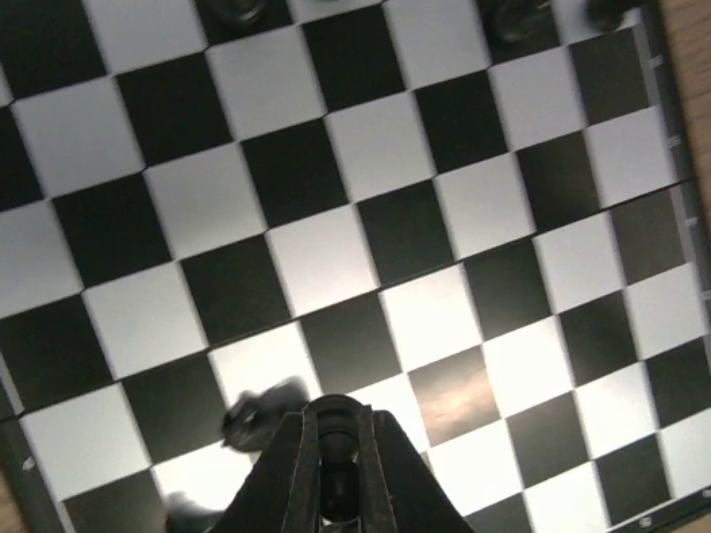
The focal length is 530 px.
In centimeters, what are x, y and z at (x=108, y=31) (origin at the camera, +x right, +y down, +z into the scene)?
(-7.9, -7.5, 16.3)

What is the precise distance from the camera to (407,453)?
0.074 metres

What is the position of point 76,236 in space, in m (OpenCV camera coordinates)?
(-0.091, -0.010, 0.168)

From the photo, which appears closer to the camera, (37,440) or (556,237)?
(37,440)

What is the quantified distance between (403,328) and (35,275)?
0.126 meters

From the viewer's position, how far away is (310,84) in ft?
0.585

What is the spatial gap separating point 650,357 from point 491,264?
0.082 m

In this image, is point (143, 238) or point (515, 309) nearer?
point (143, 238)

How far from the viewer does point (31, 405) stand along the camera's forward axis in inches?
6.75

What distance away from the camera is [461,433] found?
20.5cm

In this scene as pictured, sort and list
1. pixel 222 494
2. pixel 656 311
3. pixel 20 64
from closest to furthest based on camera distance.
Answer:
pixel 20 64 < pixel 222 494 < pixel 656 311

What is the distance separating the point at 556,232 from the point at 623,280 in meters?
0.036

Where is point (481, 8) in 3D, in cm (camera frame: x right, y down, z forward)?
(4.5, -9.3, 18.8)

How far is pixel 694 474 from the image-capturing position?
0.230m

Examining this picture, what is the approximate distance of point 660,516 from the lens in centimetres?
22.9

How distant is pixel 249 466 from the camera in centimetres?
18.9

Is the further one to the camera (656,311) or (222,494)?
(656,311)

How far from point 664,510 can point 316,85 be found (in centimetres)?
22.4

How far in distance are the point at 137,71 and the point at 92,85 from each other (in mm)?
15

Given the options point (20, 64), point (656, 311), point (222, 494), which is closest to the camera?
point (20, 64)

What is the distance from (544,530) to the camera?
21.7cm

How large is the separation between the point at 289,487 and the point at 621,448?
0.656 feet

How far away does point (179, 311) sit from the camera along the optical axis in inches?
7.00
